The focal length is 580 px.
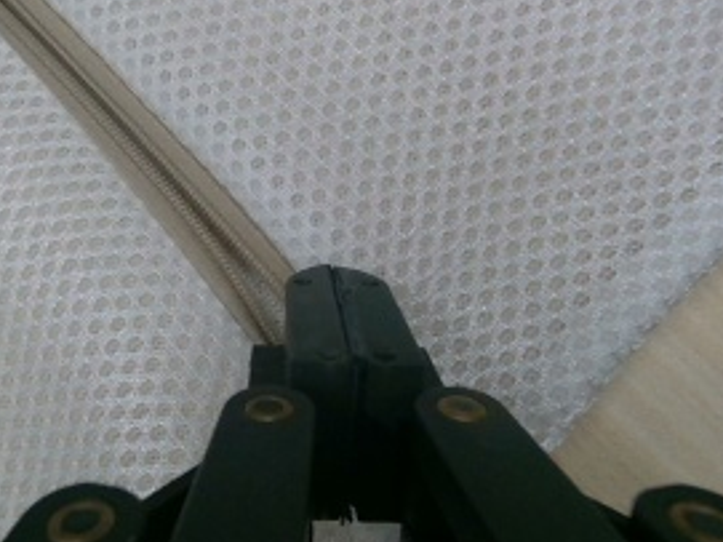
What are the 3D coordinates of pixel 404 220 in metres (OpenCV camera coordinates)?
(0.008, -0.010, 0.115)

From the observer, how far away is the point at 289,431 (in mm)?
63

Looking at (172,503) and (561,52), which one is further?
(561,52)

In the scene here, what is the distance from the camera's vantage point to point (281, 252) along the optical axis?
11.0 cm

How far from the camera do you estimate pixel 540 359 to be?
0.111 m

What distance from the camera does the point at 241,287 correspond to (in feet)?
0.347

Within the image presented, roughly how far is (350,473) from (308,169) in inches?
2.43

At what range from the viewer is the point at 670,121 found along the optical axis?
0.117 metres

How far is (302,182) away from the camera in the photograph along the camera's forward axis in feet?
0.380

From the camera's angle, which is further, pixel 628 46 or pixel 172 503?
pixel 628 46

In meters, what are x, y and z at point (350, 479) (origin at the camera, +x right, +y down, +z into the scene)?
(-0.002, 0.027, 0.076)

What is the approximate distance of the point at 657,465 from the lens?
0.358 ft

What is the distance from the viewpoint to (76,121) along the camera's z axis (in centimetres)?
11.7

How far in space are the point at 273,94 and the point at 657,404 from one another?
0.093m

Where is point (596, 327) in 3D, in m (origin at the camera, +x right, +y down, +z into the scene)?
(0.042, 0.010, 0.113)

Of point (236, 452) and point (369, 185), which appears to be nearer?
point (236, 452)

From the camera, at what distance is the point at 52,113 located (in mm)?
117

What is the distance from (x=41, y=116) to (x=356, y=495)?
101 mm

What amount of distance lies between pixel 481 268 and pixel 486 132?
2.7 cm

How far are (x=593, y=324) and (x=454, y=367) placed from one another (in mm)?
26

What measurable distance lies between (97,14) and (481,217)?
0.302 feet
